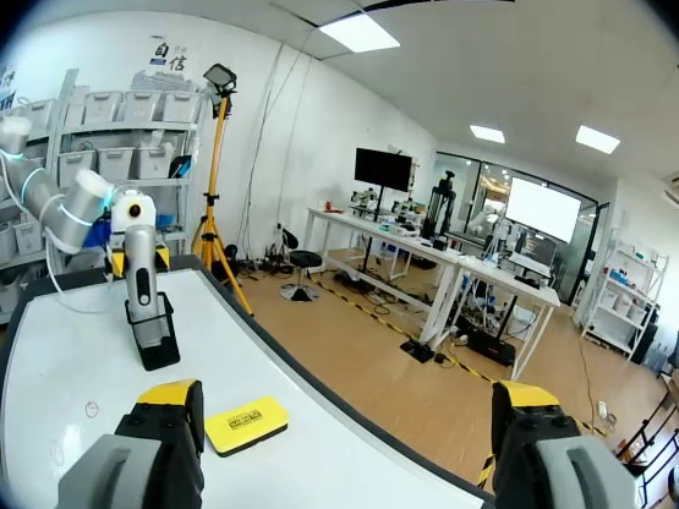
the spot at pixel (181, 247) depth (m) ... 1.9
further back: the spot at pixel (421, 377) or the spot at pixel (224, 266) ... spot at pixel (224, 266)
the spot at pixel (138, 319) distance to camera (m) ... 0.3
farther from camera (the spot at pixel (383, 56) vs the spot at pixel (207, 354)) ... spot at pixel (383, 56)
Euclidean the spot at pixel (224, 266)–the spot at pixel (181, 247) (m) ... 0.5
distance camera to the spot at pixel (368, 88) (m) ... 3.4
